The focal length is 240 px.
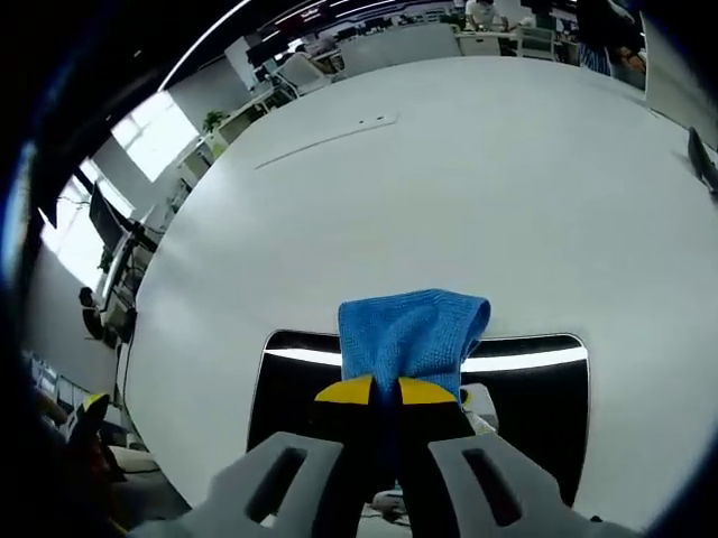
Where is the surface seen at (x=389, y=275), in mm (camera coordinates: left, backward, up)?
(-12, -173, -2)

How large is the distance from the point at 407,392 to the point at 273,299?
15.4 cm

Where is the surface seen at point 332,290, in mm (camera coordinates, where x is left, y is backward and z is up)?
(32, -183, -14)

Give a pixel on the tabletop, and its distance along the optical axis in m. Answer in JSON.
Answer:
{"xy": [449, 191], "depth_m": 0.197}

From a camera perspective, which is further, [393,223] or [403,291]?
[393,223]

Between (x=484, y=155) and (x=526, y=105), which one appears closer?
(x=484, y=155)

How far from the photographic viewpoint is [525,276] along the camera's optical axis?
138 millimetres

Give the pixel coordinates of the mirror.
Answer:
[292, 387]

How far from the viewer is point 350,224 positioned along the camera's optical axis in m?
0.213

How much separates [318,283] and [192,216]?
47.7 centimetres

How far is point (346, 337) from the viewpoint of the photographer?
126 millimetres

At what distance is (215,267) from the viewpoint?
0.265 meters

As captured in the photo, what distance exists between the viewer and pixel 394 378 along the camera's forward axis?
102mm

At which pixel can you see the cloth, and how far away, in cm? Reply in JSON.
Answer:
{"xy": [413, 334], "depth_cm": 11.0}

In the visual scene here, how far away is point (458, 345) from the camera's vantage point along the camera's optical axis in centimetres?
10.4

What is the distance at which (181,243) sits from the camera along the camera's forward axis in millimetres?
380

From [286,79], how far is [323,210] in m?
2.241

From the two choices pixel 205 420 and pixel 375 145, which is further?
pixel 375 145

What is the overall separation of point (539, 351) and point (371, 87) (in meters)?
0.622

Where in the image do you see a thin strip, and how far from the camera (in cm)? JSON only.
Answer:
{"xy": [325, 140], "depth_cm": 33.9}

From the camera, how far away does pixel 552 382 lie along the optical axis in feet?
0.314
